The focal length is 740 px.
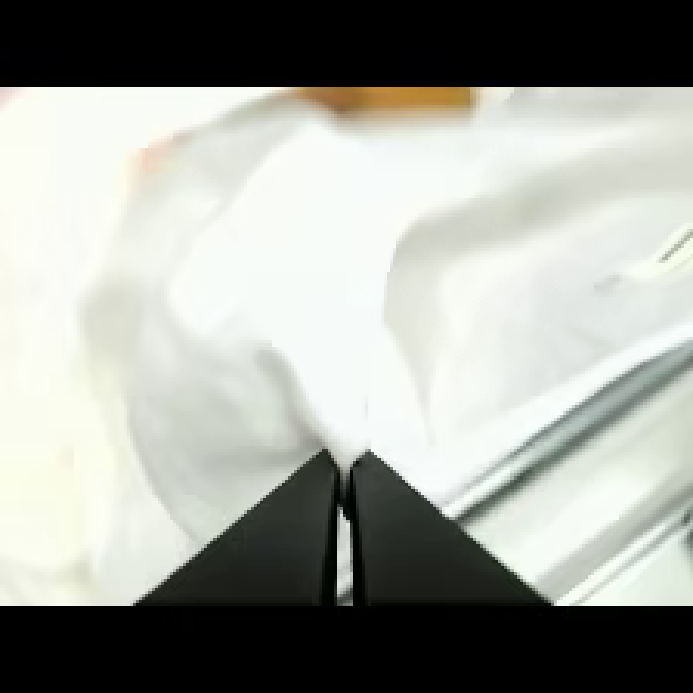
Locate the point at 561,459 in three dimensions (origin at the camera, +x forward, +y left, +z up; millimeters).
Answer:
(493, -157, -67)

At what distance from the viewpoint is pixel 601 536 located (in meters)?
0.50

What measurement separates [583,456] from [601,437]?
18mm

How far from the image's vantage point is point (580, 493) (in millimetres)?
497

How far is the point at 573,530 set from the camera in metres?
0.50

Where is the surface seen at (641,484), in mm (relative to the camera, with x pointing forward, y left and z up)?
(508, -217, -86)

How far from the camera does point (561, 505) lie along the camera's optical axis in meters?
0.49

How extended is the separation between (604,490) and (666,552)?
0.215 ft

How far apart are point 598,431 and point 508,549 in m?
0.10

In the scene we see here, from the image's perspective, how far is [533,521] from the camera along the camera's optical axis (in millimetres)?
489

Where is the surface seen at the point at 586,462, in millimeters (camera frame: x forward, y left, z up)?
(498, -176, -70)

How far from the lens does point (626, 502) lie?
0.51 m

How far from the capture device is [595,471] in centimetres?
50.0

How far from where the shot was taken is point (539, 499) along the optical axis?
0.49m

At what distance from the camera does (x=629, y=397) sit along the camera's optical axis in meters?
0.50
